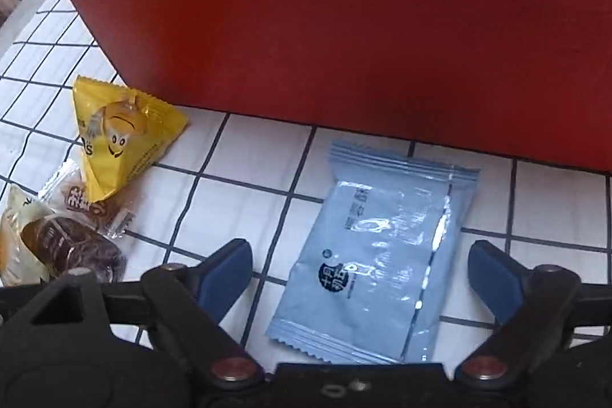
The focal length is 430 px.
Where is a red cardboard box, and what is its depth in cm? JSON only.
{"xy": [593, 60], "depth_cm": 11.9}
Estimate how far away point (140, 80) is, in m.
0.202
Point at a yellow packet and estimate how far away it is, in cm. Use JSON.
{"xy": [127, 130], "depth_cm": 17.5}
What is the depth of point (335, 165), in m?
0.180
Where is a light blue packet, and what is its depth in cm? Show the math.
Location: (365, 292)
Endpoints: (307, 241), (448, 278)
Span in the image = √((448 - 307)² + (278 - 241)²) = 146 px
Physical span ≈ 5.5 cm
Depth = focal length × physical span / span in the image = 430 × 5.5 / 146 = 16.2 cm
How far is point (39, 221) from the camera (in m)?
0.148
